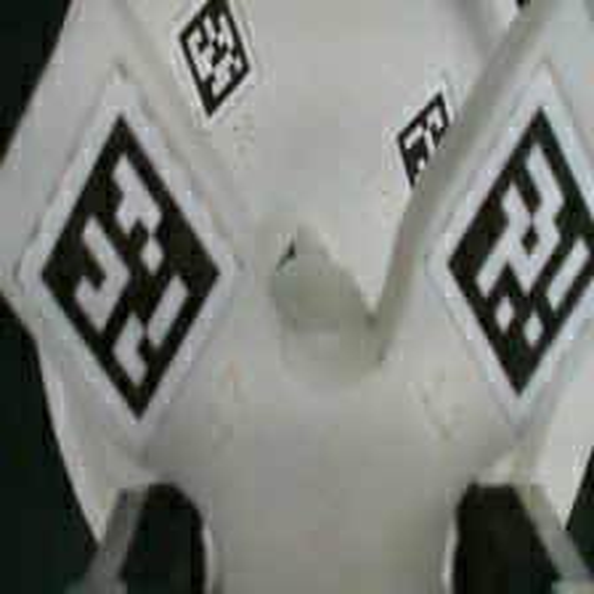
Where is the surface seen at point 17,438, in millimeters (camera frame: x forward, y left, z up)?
(187, 126, -37)

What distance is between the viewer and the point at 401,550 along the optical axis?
0.063m

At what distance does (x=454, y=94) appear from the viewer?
0.553 feet

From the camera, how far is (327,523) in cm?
6.1

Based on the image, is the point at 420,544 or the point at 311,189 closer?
the point at 420,544

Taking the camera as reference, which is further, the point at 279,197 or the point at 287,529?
the point at 279,197

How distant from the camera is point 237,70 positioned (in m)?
0.162

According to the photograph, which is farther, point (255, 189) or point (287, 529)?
point (255, 189)

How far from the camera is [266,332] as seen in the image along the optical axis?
0.056m

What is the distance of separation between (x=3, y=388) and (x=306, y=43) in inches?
6.06

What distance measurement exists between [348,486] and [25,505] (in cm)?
19.1

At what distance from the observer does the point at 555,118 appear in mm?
55

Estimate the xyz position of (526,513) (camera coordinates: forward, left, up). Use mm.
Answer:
(63, -34, -19)

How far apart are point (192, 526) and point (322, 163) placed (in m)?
0.121

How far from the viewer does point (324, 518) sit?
6.1 cm

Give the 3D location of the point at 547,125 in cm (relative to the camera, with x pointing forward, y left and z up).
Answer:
(5.5, -3.2, 1.2)

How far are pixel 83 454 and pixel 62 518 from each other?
0.122 ft

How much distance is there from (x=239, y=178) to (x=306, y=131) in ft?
0.094

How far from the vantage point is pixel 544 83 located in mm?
54

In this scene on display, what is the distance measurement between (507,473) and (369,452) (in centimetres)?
14.8

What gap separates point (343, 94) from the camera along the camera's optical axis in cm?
16.6
